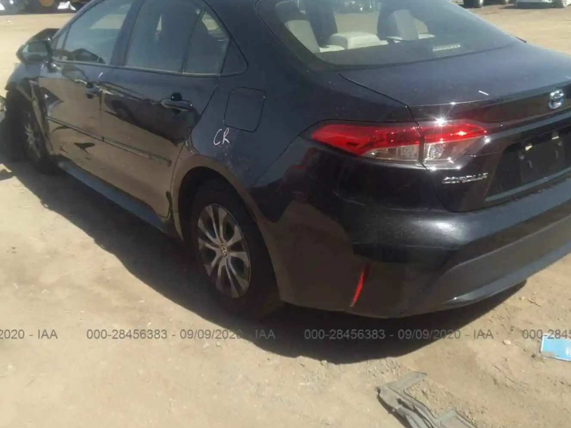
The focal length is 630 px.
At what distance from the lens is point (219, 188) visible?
10.1 feet

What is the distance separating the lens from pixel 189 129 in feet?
10.5

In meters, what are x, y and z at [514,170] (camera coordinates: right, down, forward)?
(0.96, -0.18, 2.64)

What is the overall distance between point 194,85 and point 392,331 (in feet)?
5.25

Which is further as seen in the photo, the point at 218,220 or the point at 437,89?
the point at 218,220

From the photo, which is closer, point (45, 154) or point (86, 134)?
point (86, 134)

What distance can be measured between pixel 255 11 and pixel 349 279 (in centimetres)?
140

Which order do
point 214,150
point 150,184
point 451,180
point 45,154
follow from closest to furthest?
1. point 451,180
2. point 214,150
3. point 150,184
4. point 45,154

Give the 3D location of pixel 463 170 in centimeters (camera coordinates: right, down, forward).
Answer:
(69, -17, 245)

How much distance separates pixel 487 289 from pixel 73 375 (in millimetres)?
1908

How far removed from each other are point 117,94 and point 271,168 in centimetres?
154

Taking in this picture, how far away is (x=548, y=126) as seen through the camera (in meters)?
2.73

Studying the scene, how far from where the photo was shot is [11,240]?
4.43 metres

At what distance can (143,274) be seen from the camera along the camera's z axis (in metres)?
3.90

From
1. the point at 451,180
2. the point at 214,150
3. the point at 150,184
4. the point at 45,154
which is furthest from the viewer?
the point at 45,154

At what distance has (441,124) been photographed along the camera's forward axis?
2.39 meters

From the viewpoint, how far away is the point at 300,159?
2604 millimetres

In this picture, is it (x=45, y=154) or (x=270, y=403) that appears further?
(x=45, y=154)

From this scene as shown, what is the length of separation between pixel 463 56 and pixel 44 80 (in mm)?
3321

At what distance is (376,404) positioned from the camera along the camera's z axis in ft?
8.93

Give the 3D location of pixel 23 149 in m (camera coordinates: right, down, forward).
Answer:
(-2.45, -0.60, 5.93)

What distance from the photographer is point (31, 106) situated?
5.32m

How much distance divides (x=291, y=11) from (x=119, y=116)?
1329 millimetres
